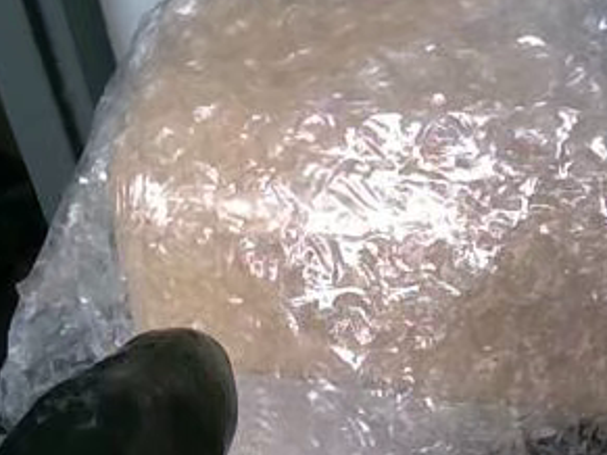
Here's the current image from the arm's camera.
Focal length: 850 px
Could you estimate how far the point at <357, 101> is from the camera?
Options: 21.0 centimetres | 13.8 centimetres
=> 13.8 centimetres
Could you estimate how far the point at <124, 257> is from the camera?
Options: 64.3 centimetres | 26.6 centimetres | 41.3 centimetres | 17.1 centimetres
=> 17.1 centimetres
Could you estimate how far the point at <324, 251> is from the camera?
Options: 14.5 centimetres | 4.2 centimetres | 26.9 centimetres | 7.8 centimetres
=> 14.5 centimetres
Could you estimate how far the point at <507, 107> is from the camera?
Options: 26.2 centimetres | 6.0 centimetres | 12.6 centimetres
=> 12.6 centimetres
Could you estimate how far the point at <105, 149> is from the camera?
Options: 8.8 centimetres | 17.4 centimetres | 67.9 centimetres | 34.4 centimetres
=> 17.4 centimetres
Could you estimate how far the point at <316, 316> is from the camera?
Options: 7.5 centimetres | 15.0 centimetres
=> 15.0 centimetres
